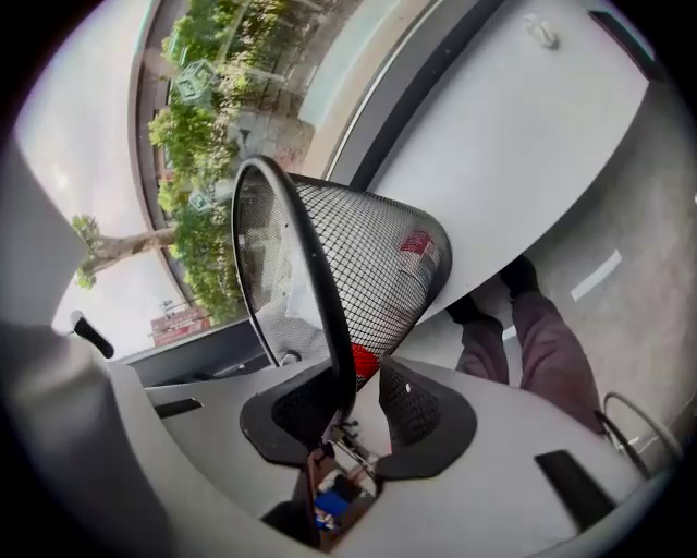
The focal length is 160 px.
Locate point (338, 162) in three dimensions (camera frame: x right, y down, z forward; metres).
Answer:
(-0.028, -0.246, 0.316)

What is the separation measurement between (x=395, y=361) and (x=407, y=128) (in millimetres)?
375

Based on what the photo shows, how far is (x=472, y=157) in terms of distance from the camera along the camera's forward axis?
0.618 feet

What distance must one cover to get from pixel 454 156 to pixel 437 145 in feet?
0.125

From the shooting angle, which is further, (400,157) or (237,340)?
(237,340)

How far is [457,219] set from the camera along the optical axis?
228 mm

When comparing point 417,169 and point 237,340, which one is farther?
point 237,340

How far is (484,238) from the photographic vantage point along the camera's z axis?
0.206 m

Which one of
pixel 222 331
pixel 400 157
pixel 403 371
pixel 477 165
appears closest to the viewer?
pixel 403 371

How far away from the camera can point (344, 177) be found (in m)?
0.316

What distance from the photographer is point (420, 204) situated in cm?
26.6

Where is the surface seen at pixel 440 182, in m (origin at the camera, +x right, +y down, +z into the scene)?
(0.150, -0.157, 0.234)

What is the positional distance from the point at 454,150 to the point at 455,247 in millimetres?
163

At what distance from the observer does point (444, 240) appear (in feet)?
0.751

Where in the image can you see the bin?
[365,245]

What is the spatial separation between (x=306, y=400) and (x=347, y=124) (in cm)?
42.7

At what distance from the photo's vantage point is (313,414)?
0.236ft

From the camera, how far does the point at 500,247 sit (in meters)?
0.192
